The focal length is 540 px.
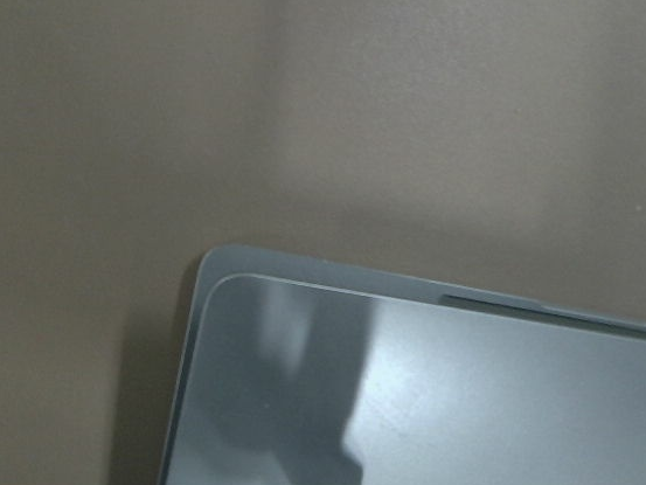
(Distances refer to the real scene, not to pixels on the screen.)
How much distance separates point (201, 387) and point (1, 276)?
0.237 ft

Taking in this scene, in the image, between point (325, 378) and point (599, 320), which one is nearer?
point (325, 378)

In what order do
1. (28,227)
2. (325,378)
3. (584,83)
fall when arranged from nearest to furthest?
(28,227) → (325,378) → (584,83)

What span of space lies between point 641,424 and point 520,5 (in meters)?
0.180

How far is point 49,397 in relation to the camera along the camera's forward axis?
0.577ft

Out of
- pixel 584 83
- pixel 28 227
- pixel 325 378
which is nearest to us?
pixel 28 227

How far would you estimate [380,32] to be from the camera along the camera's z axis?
19.6 cm

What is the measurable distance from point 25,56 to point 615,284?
9.37 inches

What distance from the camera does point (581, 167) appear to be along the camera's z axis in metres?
0.223

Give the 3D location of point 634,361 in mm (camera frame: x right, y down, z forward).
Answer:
(130, 50, 229)

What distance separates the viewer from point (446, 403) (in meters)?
0.206

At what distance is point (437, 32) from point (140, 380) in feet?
0.536

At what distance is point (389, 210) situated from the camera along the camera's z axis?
202 millimetres

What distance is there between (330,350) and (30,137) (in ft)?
0.394

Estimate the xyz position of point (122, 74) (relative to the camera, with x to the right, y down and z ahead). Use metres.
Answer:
(-0.065, -0.054, 0.174)

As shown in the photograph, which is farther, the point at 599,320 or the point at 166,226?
the point at 599,320

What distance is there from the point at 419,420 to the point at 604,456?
0.087m

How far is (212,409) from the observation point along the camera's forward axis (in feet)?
0.600

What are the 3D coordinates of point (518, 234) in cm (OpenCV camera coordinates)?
(7.8, -0.3, 21.7)

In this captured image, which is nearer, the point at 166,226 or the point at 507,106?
the point at 166,226

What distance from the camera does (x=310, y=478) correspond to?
0.193 m

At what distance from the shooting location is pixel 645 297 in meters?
0.236

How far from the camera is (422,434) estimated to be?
204 millimetres
